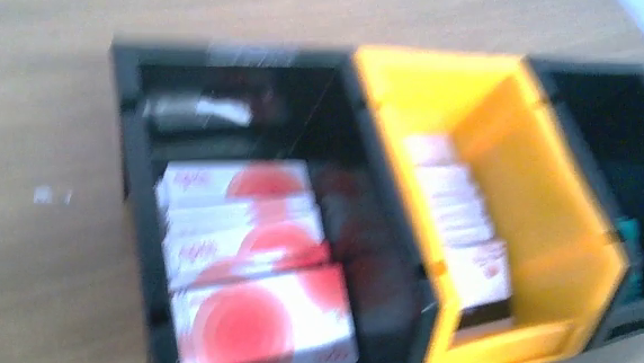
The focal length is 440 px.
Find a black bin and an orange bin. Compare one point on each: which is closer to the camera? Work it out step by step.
Black bin: at (597, 97), depth ≈ 31.8 cm
Orange bin: at (484, 102), depth ≈ 28.6 cm
Comparison: 28.6 < 31.8
Closer to the camera: orange bin
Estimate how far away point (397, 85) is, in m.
0.26
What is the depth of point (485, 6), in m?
0.42
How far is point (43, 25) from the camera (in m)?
0.28
